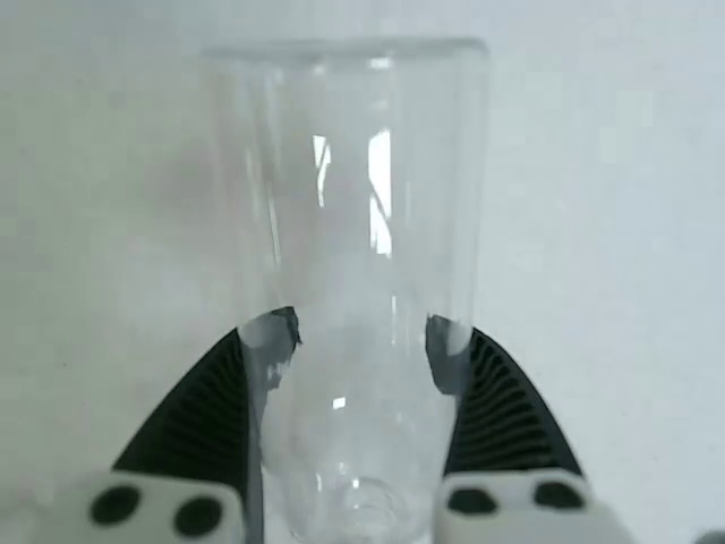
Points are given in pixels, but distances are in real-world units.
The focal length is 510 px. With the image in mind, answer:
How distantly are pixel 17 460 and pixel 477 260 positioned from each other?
0.175 meters

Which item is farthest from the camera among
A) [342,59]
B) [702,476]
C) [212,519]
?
[702,476]

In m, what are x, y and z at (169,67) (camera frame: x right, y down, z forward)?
(-0.056, -0.057, 0.142)

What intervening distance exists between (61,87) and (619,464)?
8.56 inches

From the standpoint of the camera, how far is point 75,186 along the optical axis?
15.2 cm

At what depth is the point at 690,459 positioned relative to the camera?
0.606 ft

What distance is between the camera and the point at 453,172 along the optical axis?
0.500 feet

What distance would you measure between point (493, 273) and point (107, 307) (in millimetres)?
124

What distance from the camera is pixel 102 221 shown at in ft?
0.509

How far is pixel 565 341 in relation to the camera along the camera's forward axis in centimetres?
17.0

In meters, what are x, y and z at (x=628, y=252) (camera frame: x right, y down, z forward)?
(0.081, -0.006, 0.162)

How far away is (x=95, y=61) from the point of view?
0.464ft

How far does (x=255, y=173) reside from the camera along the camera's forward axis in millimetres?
151

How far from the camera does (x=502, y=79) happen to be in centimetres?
14.5

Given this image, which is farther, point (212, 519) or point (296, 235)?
point (296, 235)

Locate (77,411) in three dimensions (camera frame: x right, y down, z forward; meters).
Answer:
(-0.100, 0.048, 0.175)

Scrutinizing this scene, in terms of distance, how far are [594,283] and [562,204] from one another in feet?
0.095

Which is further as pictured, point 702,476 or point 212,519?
point 702,476

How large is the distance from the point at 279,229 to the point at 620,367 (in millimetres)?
123

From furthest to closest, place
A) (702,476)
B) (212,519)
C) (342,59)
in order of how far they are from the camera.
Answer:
(702,476) > (342,59) > (212,519)

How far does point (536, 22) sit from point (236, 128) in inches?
3.50

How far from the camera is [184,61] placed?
5.58 inches

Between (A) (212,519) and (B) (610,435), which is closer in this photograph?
(A) (212,519)
